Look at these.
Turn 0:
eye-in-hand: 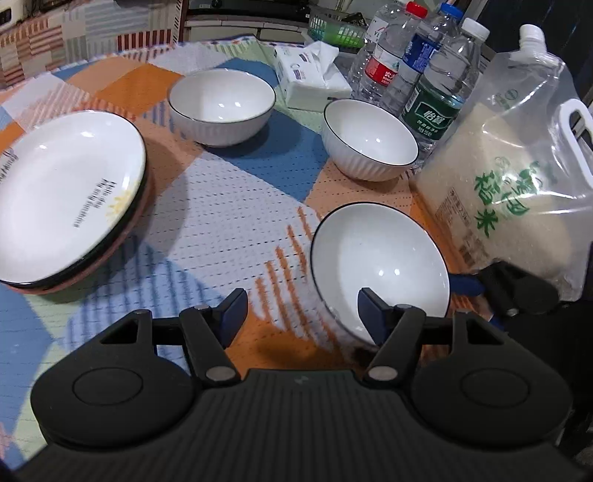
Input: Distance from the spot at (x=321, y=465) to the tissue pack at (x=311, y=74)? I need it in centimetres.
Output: around 40.2 cm
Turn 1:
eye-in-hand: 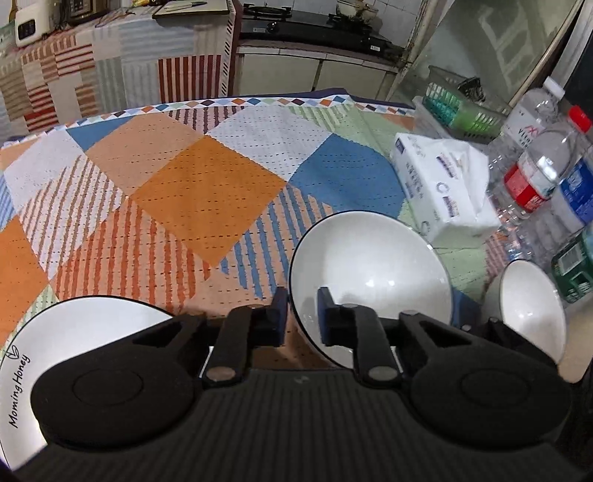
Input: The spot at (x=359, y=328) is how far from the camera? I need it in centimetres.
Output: around 8.5 cm
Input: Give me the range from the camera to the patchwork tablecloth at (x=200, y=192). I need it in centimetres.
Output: around 25.8 cm
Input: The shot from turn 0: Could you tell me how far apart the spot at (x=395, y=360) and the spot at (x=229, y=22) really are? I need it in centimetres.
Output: around 135.1 cm
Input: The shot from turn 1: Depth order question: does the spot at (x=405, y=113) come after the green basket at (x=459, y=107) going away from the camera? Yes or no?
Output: yes
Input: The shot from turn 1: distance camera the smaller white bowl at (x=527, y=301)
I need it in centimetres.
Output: around 20.8 cm
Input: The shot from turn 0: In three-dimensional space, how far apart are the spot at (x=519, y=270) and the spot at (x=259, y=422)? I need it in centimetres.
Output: around 23.4 cm
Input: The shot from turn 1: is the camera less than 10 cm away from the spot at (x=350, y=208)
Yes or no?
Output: no
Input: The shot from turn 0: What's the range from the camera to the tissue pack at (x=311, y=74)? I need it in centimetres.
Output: around 34.4 cm
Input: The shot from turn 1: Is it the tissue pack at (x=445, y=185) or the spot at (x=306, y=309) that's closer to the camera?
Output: the spot at (x=306, y=309)
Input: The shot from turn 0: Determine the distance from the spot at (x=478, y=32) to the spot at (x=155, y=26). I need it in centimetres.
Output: around 120.1 cm
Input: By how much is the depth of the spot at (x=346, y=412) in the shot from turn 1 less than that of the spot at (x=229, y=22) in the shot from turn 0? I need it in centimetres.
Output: 90.8 cm
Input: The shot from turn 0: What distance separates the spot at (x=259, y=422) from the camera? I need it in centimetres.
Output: around 4.5 cm
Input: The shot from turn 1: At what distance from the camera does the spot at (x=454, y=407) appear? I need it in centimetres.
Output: around 4.4 cm
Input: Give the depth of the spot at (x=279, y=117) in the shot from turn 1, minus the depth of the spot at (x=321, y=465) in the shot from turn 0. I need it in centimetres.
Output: 31.8 cm
